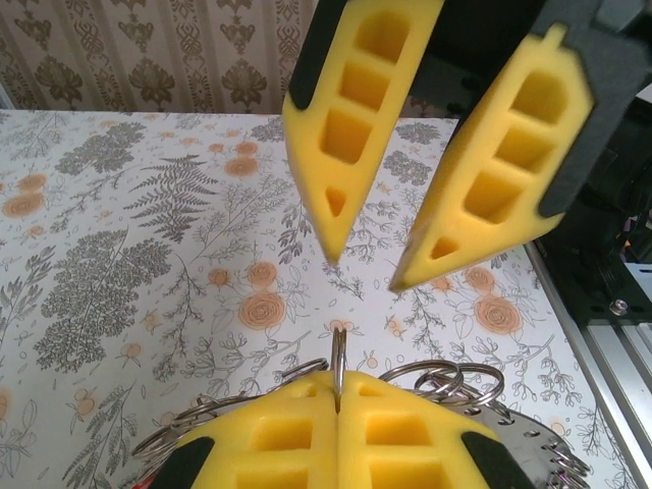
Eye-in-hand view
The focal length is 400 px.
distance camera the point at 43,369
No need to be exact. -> about 30 centimetres
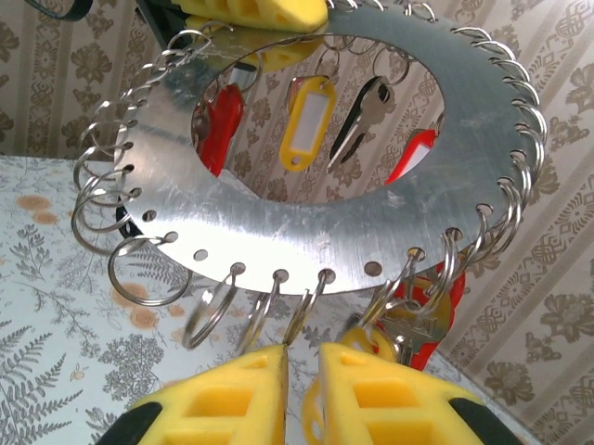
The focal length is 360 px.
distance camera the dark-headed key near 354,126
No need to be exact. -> about 17 centimetres
